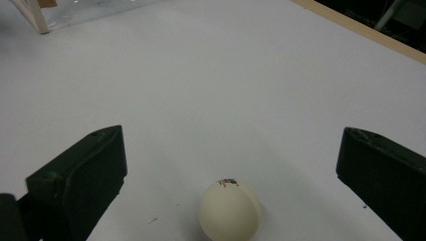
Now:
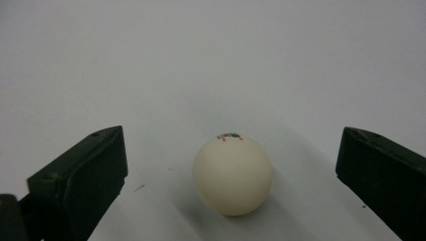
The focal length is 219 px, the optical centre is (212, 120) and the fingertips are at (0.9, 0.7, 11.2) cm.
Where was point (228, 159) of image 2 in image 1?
[227, 202]
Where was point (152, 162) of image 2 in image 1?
[163, 197]
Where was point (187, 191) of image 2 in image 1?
[192, 224]
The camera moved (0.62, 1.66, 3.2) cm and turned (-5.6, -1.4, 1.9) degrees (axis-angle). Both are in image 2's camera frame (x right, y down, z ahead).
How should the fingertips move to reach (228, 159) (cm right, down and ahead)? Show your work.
In image 1: (227, 202)
Lens distortion: small, but the point shifts too little to triangulate reliably
Depth ≈ 9.3 cm
Right of the camera = (x − centre x) × depth / focal length = (228 − 212) × 9.3 / 219 = 0.7 cm
Down from the camera = (y − centre y) × depth / focal length = (159 − 120) × 9.3 / 219 = 1.7 cm
From the fingertips = (right, down, depth) − fingertips = (0.7, 1.7, 9.3) − (0.9, 0.7, 11.2) = (-0.2, 1.0, -1.9) cm
Between the fingers? yes
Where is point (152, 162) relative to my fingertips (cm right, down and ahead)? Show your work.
In image 1: (163, 197)
Lens distortion: small
Without the rotation = (163, 197) rotated by (5.6, 1.4, -1.9) degrees = (172, 175)
Shift in x = 172 − 152 = 20 px
Pixels from centre = 172 − 212 = -40 px
Depth = (focal length × move right − pixels from centre × move ahead) / shift = (219 × 0.62 − (-40) × 3.2) / 20 = (135.78 − (-128)) / 20 = 263.78 / 20 = 13.2 cm
Right of the camera = (x − centre x) × depth / focal length = (152 − 212) × 13.2 / 219 = -3.6 cm
Down from the camera = (y − centre y) × depth / focal length = (162 − 120) × 13.2 / 219 = 2.5 cm
From the fingertips = (right, down, depth) − fingertips = (-3.6, 2.5, 13.2) − (0.9, 0.7, 11.2) = (-4.5, 1.8, 2.0) cm
Between the fingers? no
